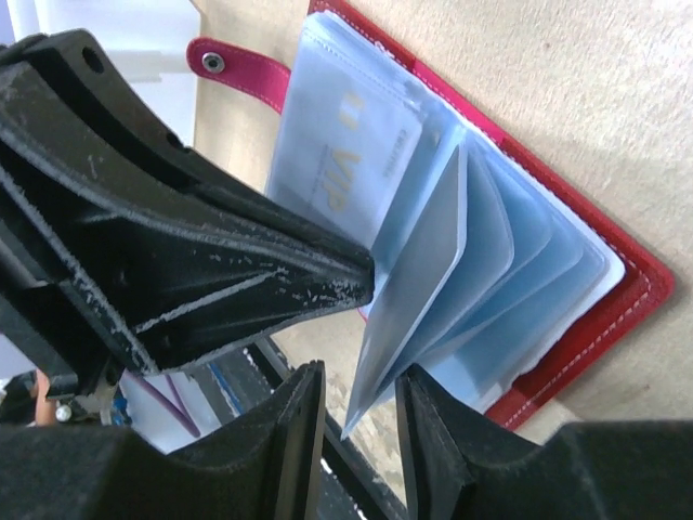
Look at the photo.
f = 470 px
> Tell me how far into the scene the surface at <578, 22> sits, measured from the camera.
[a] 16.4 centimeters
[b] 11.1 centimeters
[b]
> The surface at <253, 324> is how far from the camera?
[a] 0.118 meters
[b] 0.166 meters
[b]
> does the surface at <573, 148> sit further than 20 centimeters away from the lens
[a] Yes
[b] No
[b]
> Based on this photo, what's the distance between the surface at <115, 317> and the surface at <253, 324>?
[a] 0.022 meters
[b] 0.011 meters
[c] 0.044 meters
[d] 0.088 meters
[c]
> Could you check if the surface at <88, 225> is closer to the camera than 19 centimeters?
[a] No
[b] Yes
[b]
